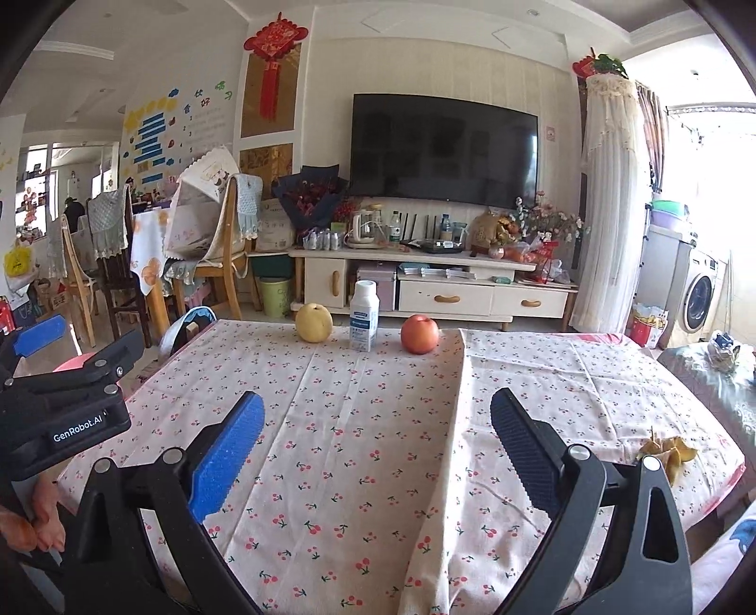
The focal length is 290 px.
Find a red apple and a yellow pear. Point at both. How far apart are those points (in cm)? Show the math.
Red apple: pixel (420, 335), depth ≈ 55.6 cm
Yellow pear: pixel (313, 323), depth ≈ 57.5 cm
Gap across the image ≈ 21.1 cm
Depth gap = 57.5 − 55.6 = 1.9 cm
Straight-line distance = √(gap across the image² + depth gap²) = √(21.1² + 1.9²) = 21.2 cm
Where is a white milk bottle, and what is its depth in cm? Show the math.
Pixel: (364, 315)
Edge pixels: (362, 351), (365, 279)
Size in the image = √((365 − 362)² + (351 − 279)²) = 72 px
True size ≈ 14.1 cm
Distance from the camera = focal length × true size / size in the image = 290 × 14.1 / 72 = 56.8 cm
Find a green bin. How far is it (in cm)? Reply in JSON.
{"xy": [275, 295], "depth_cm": 173.7}
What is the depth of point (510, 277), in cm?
160.7
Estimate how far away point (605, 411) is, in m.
0.367
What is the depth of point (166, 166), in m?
1.695
